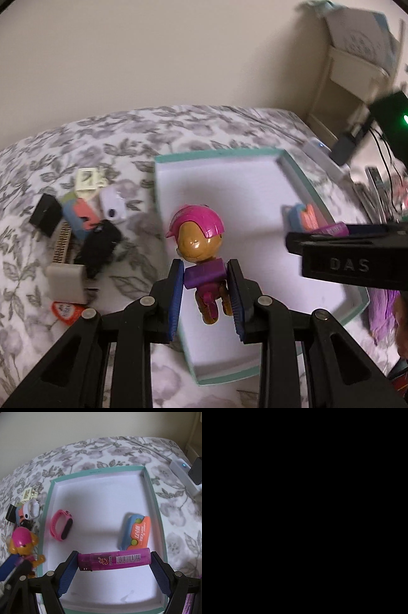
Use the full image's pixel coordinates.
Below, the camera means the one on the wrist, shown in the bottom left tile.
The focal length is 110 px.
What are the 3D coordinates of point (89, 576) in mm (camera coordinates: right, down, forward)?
(-23, 110, 162)

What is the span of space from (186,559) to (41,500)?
14.89 inches

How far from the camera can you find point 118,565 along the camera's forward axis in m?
0.10

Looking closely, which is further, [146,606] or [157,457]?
[157,457]

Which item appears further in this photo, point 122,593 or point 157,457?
point 157,457

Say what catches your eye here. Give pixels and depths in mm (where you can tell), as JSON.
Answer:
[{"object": "tray", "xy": [154, 498], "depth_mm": 177}, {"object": "lighter", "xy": [114, 558], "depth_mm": 98}, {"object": "blue-orange toy", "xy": [137, 533], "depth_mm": 157}, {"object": "pink band", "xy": [61, 527]}]

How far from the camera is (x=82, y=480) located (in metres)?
0.25

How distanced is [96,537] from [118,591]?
0.11 metres

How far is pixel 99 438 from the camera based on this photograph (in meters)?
0.36

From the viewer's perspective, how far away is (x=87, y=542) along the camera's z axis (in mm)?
189

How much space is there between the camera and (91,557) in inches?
3.99

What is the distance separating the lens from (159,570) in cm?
7.4

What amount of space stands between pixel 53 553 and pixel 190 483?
13.90 inches

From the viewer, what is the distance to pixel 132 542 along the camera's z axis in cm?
15.4

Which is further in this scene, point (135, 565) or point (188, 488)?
point (188, 488)

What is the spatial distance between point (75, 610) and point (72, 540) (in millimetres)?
138

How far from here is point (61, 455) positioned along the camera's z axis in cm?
35.3

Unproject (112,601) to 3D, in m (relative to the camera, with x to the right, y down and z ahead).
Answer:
(0.015, 0.152, 0.134)
